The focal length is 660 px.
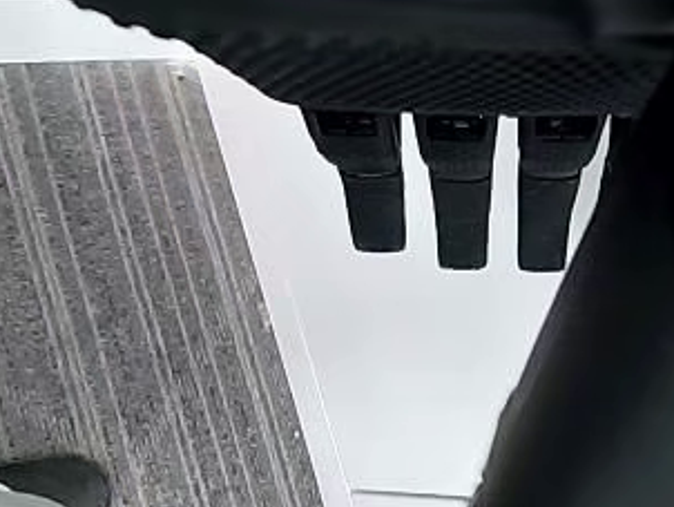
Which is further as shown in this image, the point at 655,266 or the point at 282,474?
the point at 282,474

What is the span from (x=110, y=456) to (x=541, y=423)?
0.59 meters

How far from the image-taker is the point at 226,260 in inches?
26.13

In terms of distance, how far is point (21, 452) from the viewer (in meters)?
0.58

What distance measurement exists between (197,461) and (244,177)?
0.822 ft

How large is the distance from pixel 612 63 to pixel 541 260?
96 mm

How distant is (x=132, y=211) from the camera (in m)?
0.65

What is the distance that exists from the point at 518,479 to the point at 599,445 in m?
0.01

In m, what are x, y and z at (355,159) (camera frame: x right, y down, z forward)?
(0.004, -0.018, 0.134)

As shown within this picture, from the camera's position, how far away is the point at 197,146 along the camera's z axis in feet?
2.24

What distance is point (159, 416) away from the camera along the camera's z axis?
0.61 meters

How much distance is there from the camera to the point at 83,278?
62.9 cm

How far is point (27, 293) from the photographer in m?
0.61

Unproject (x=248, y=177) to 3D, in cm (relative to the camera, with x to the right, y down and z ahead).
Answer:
(-7.1, -6.5, 62.3)

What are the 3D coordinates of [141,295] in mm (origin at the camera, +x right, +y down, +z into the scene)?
(-161, 38, 637)

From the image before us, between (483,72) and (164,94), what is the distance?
2.115 ft

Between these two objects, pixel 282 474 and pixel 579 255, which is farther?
pixel 282 474

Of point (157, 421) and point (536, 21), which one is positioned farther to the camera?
point (157, 421)

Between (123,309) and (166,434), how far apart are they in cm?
11.2

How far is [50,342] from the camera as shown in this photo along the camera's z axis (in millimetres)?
609

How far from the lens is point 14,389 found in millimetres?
595
